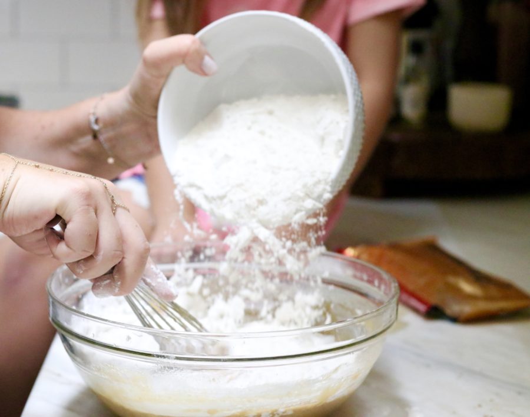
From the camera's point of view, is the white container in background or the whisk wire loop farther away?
the white container in background

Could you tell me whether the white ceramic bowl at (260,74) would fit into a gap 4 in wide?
no

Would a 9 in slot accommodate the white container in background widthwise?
yes

